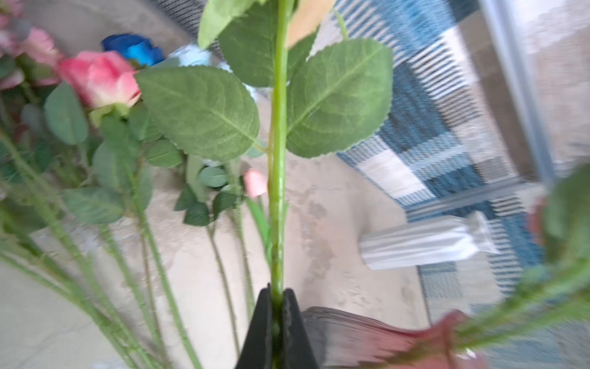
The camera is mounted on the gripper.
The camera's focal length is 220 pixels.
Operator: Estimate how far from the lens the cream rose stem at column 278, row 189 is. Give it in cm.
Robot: It's 7.6 cm away.
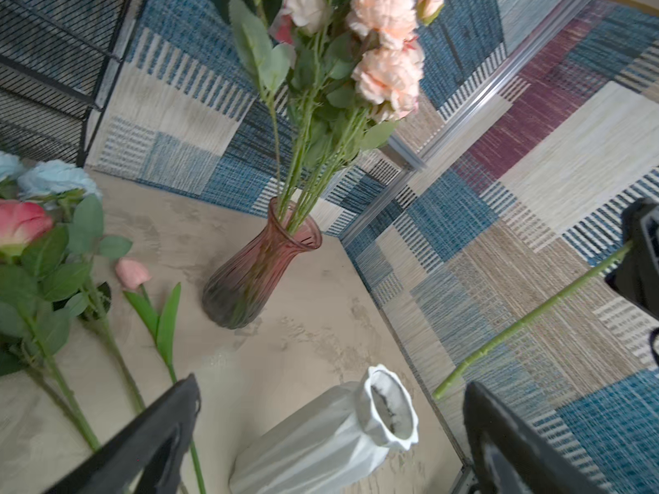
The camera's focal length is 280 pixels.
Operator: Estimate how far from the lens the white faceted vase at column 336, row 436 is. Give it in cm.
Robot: It's 25.6 cm away.
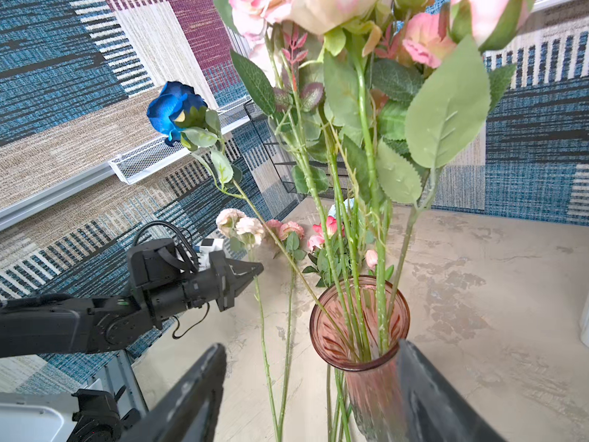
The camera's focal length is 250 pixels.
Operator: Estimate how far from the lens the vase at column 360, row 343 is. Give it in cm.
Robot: It's 26.3 cm away.
